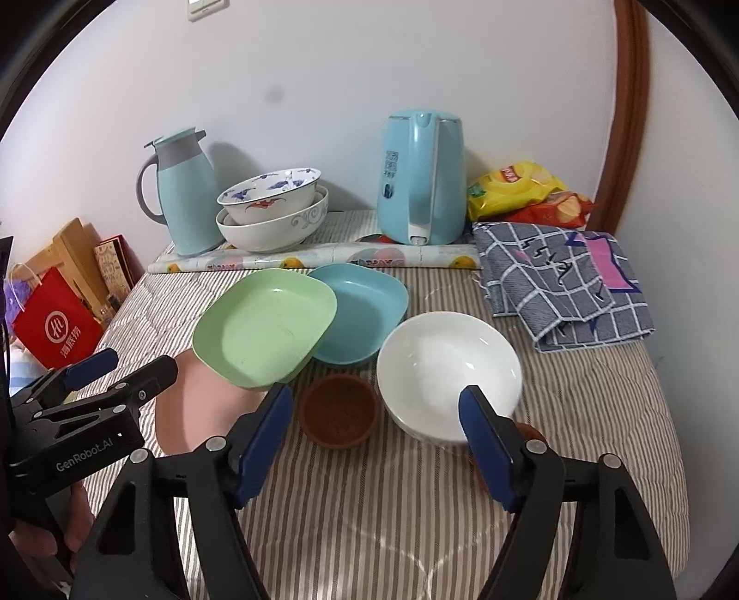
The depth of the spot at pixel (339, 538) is 17.8 cm.
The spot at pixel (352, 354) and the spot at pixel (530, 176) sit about 40.1 cm from each other.
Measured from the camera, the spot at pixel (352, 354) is 29.6 cm away.
